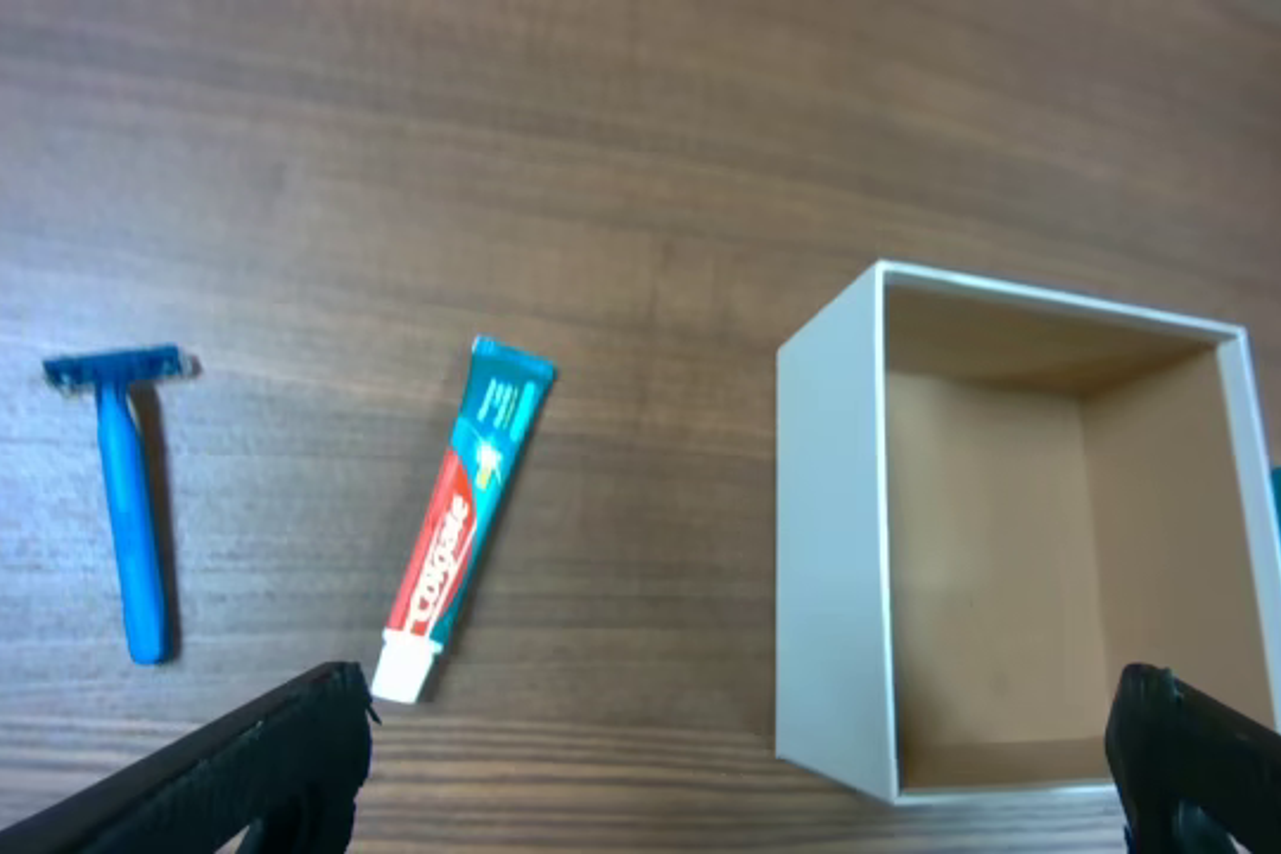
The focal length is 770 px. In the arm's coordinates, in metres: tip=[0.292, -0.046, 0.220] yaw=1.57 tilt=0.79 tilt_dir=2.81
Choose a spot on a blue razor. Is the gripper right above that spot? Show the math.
Blue razor: pixel (103, 371)
Going straight down, the gripper lands at: (557, 662)
Gap right in the picture: about -0.169 m
Gap up in the picture: about 0.099 m
Picture right, in the arm's axes = (cos(yaw), sin(yaw)) = (cos(1.57), sin(1.57)) = (0.001, 1.000)
Picture up, in the arm's axes = (-sin(yaw), cos(yaw)) = (-1.000, 0.001)
Move = gap right * picture right + gap up * picture up = -0.169 * (0.001, 1.000) + 0.099 * (-1.000, 0.001) = (-0.099, -0.169) m
Target = tip + move = (0.292, -0.046) + (-0.099, -0.169) = (0.193, -0.215) m
Length of the move = sqrt((-0.099)^2 + (-0.169)^2) = 0.196 m
Lined up (within 0.02 m)? 0.196 >= 0.02, so no
